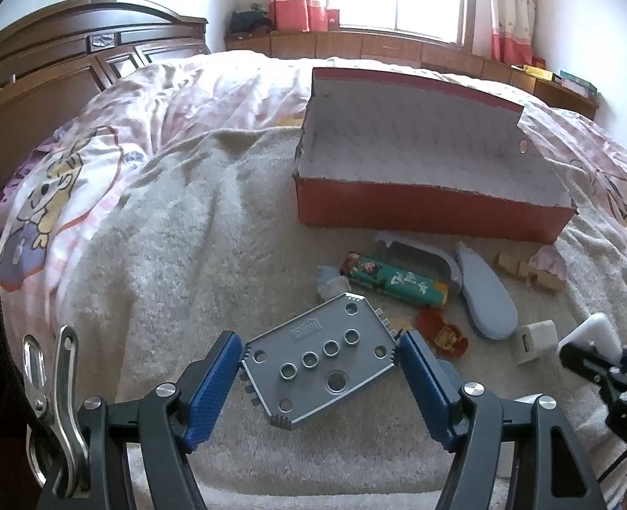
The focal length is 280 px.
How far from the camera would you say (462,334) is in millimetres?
165

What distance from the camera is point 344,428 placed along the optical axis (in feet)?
0.44

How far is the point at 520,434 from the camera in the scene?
0.05 meters

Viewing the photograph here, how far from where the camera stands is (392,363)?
10.5cm

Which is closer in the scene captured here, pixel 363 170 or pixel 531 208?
pixel 531 208

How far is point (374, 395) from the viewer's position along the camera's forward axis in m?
0.15

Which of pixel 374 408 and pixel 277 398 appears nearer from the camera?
pixel 277 398

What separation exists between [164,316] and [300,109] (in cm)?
38.7

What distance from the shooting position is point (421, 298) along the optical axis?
175 mm

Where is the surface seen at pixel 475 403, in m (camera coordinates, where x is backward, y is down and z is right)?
(-0.063, 0.044, 0.048)

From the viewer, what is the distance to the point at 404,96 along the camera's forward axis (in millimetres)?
273

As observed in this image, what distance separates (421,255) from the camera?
0.636 ft

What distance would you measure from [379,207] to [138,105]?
53.8 cm

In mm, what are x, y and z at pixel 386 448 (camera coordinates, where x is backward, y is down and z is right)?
(-125, 110, 41)

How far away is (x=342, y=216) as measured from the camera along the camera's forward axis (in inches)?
8.52

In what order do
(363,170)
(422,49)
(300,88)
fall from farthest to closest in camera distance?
(422,49) → (300,88) → (363,170)

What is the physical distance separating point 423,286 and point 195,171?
0.26 metres

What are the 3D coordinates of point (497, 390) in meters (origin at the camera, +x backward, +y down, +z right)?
(-0.138, 0.090, 0.124)

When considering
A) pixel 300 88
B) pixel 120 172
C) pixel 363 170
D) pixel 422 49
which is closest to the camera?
pixel 363 170

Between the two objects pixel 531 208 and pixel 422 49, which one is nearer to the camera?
pixel 531 208

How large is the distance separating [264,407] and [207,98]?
0.63m

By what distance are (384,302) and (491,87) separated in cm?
146.8
